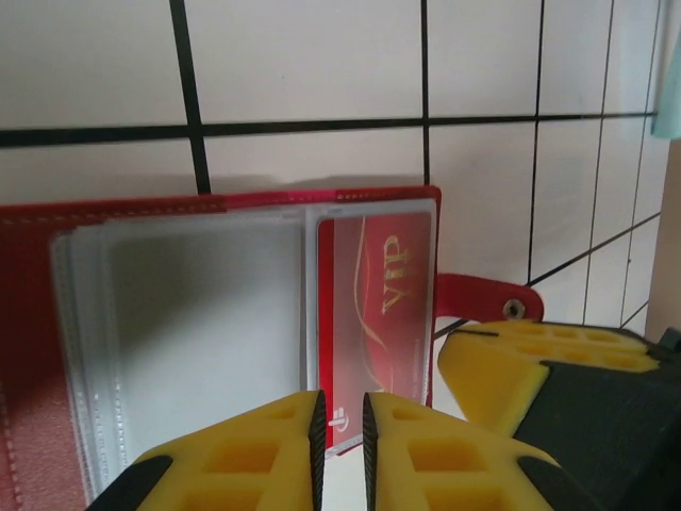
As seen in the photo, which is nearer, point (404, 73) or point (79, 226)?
point (79, 226)

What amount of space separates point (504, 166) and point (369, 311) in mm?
123

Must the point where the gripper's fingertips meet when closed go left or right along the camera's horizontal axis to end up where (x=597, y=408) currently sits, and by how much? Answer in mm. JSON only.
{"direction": "right", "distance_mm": 71}

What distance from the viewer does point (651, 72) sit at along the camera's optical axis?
0.351 metres

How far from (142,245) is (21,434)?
0.049 m

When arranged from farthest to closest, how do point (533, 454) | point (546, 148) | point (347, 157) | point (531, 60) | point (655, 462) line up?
point (546, 148)
point (531, 60)
point (347, 157)
point (655, 462)
point (533, 454)

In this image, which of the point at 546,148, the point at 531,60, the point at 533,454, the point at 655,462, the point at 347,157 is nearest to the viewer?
the point at 533,454

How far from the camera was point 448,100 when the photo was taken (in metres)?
0.183

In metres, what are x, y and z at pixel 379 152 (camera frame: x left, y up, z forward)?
(-0.016, 0.040, 0.162)

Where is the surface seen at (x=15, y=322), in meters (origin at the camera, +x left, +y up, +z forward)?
(0.068, -0.013, 0.088)

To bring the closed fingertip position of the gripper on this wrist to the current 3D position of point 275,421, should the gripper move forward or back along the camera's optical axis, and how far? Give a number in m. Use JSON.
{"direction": "back", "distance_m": 0.018}

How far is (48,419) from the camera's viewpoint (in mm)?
95

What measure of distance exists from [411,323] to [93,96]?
0.131m

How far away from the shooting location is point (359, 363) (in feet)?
0.512

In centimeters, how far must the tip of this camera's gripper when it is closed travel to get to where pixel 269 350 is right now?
4.4

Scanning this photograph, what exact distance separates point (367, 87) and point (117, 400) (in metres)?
0.127

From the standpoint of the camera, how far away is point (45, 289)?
90 mm

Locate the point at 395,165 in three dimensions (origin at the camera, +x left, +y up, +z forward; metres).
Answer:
(-0.023, 0.037, 0.168)

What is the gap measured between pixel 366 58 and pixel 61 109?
0.099 m

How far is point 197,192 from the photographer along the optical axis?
0.118 metres

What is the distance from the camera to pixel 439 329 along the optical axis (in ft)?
0.677

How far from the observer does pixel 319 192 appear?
143mm

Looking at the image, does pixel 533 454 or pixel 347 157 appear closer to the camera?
pixel 533 454

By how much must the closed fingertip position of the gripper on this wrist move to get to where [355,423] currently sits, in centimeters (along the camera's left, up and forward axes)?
(-0.5, -3.0, 6.9)

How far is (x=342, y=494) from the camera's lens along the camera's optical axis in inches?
7.02

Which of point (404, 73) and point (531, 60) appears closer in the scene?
point (404, 73)

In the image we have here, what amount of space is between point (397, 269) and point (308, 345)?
4.6cm
